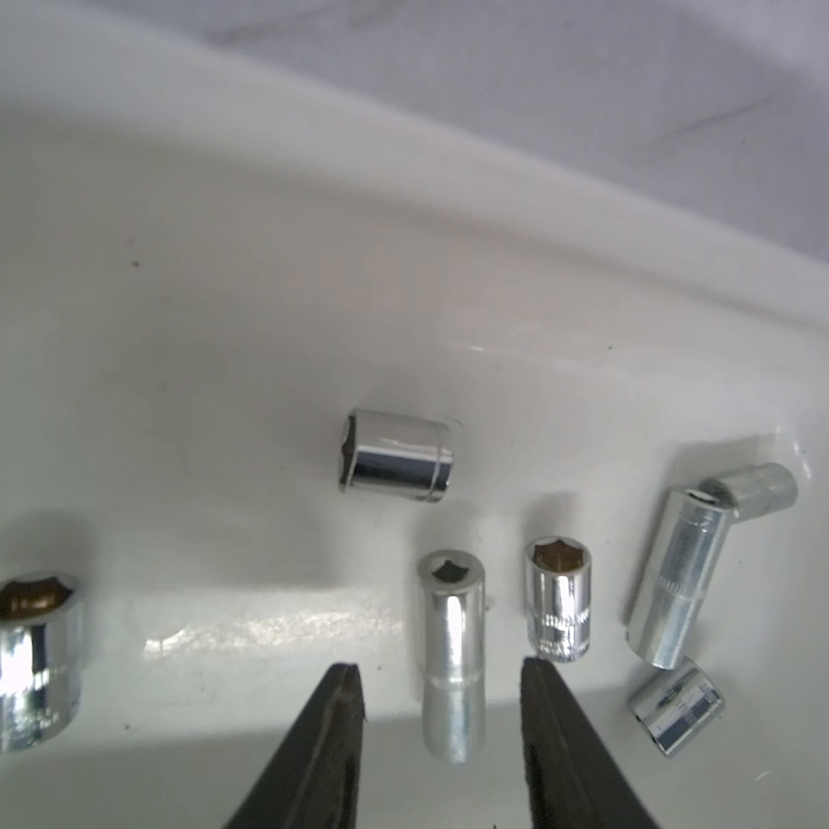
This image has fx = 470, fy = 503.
What's the long socket's width (millimetres)? No need to be exact. Just the number.
16

